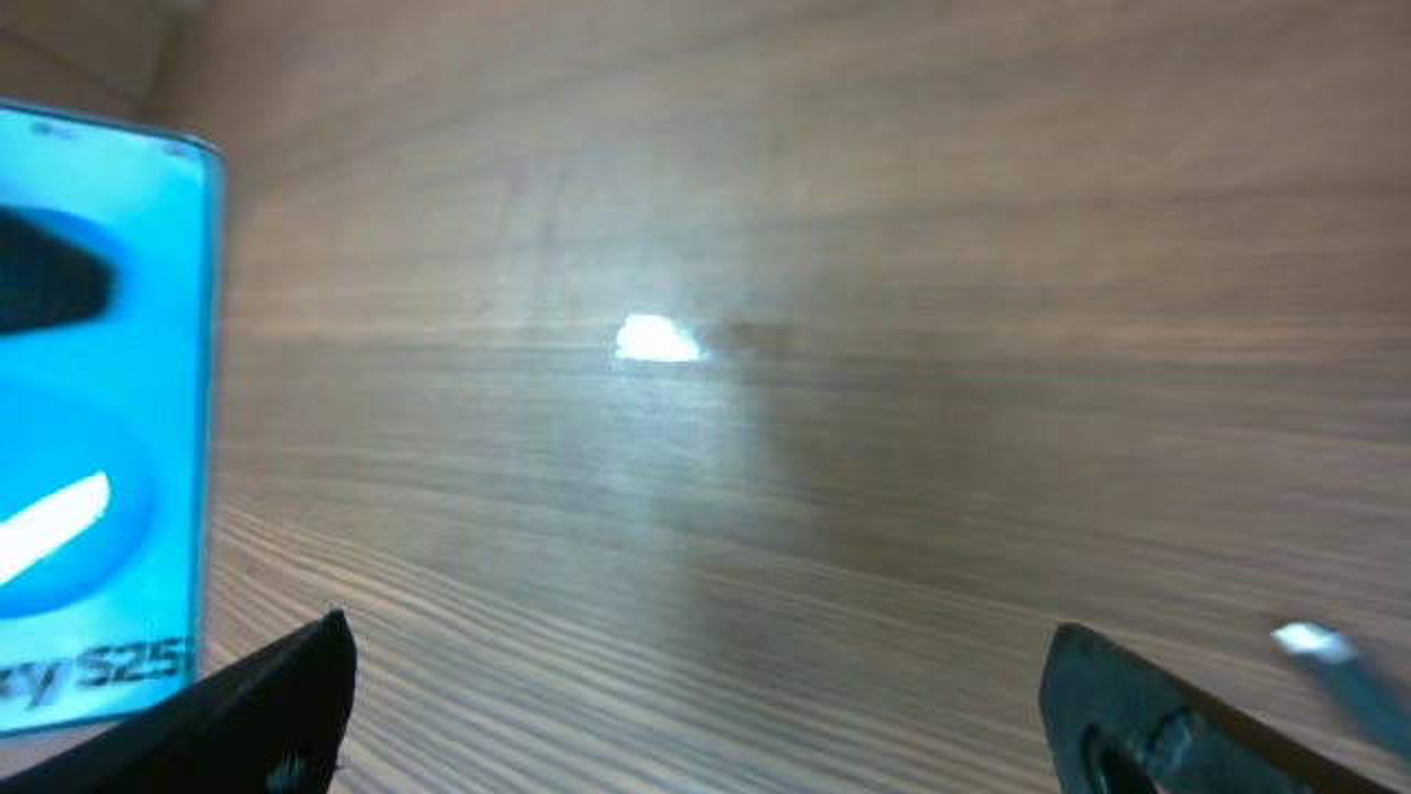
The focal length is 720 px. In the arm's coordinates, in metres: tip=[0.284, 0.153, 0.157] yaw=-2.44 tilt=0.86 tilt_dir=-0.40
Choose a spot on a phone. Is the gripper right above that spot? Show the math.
Phone: at (111, 186)
Where the gripper would land: (938, 640)
Offset right in the picture ~ -0.140 m
Offset up in the picture ~ 0.100 m
Picture right, in the arm's axes = (cos(yaw), sin(yaw)) = (cos(-2.44), sin(-2.44)) = (-0.764, -0.645)
Picture up, in the arm's axes = (-sin(yaw), cos(yaw)) = (0.645, -0.764)
Move = offset right * picture right + offset up * picture up = -0.140 * (-0.764, -0.645) + 0.100 * (0.645, -0.764) = (0.171, 0.014) m
Target = tip + move = (0.284, 0.153) + (0.171, 0.014) = (0.455, 0.167) m
Length of the move = sqrt(0.171**2 + 0.014**2) = 0.172 m
Lined up (within 0.02 m)? 0.172 >= 0.02, so no
